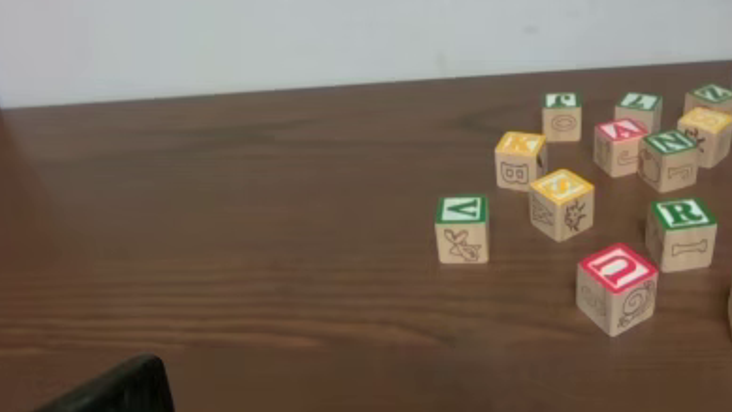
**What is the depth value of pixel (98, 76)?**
Estimated at 68.7 centimetres.

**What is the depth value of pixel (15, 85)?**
Estimated at 71.2 centimetres.

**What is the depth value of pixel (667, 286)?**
Estimated at 32.2 centimetres.

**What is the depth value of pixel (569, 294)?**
Estimated at 33.3 centimetres.

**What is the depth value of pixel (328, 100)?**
Estimated at 61.1 centimetres.

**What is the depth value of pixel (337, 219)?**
Estimated at 43.7 centimetres.

